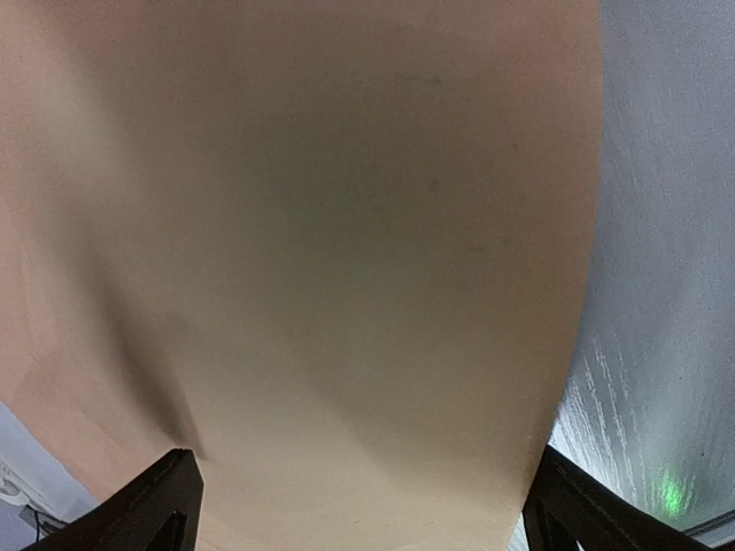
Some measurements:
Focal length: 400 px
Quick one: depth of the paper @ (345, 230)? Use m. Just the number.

0.067

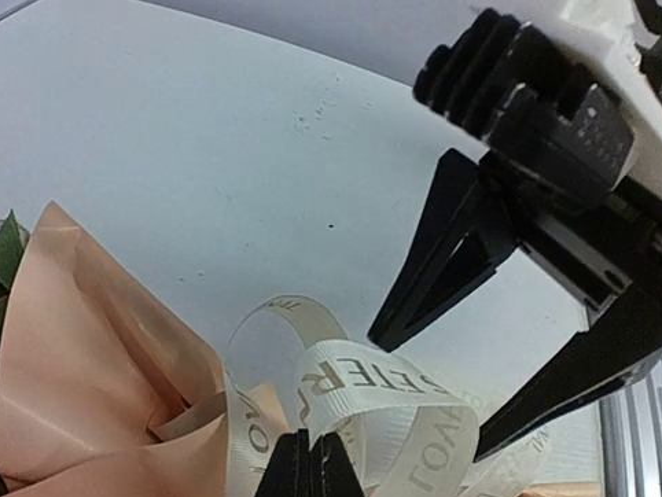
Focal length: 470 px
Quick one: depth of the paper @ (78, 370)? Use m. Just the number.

0.154

